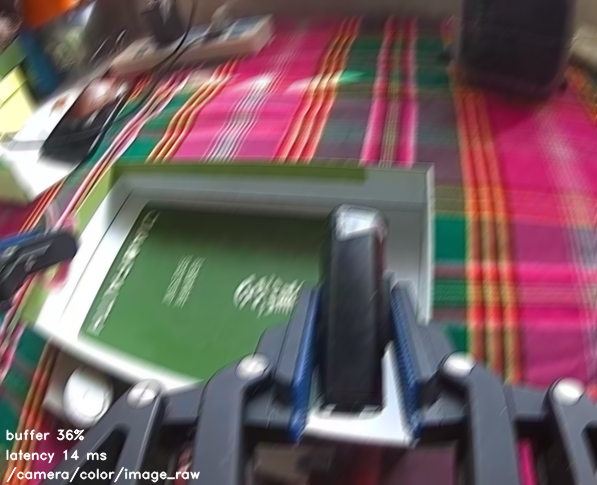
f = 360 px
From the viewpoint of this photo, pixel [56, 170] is 32.5 centimetres away.
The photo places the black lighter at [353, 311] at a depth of 10.8 centimetres.
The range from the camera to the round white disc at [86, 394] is 15.6 centimetres.
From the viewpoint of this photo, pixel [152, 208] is 26.9 centimetres away.
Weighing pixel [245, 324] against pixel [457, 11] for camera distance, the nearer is pixel [245, 324].
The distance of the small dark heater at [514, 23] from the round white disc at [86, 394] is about 40.4 centimetres.
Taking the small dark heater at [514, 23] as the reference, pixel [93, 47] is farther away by 30.7 centimetres.
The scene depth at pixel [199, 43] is 41.9 centimetres.
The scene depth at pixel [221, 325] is 20.0 centimetres.
